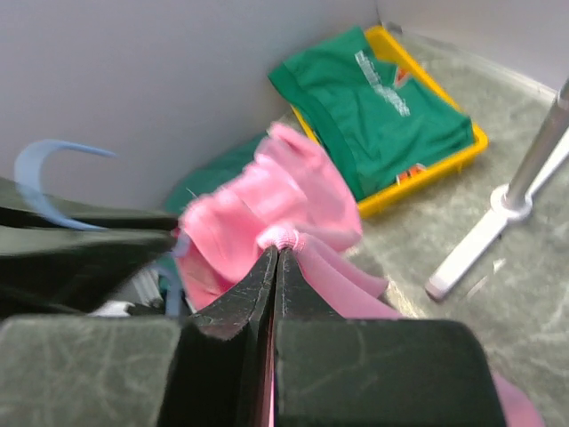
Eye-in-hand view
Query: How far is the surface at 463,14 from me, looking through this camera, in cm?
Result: 64.4 cm.
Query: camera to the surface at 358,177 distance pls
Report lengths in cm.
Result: 61.1 cm.
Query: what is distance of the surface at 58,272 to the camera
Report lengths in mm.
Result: 194 mm.
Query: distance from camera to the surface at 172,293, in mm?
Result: 635 mm.
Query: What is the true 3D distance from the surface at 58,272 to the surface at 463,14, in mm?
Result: 754 mm.
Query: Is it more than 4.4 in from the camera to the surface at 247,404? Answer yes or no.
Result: No.
